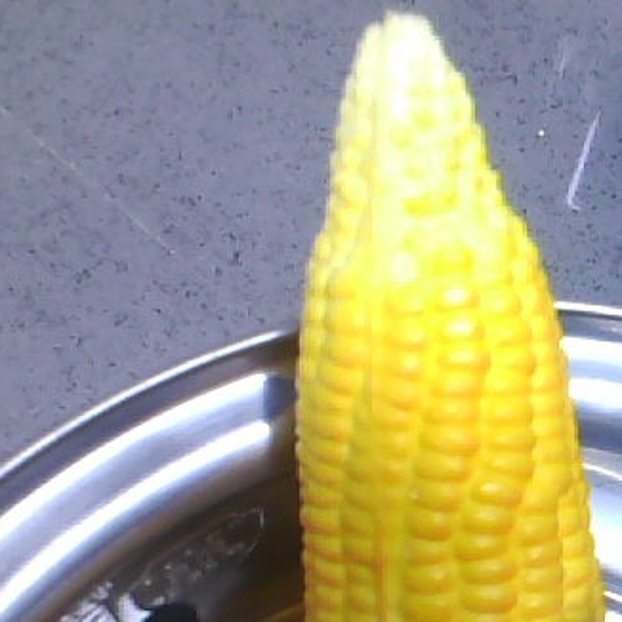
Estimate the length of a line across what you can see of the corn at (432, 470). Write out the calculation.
True span ≈ 3.6 cm
Endpoints: (302, 483), (578, 457)
Span in the image = √((578 − 302)² + (483 − 457)²) = 277 px
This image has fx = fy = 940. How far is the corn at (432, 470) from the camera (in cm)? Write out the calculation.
Depth = focal length × true span ÷ span in the image = 940 × 3.6 ÷ 277 = 12.2 cm
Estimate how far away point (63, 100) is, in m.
0.359
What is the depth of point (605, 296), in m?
0.350
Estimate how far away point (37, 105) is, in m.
0.356
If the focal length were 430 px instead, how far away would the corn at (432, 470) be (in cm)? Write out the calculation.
Depth = focal length × true span ÷ span in the image = 430 × 3.6 ÷ 277 = 5.6 cm
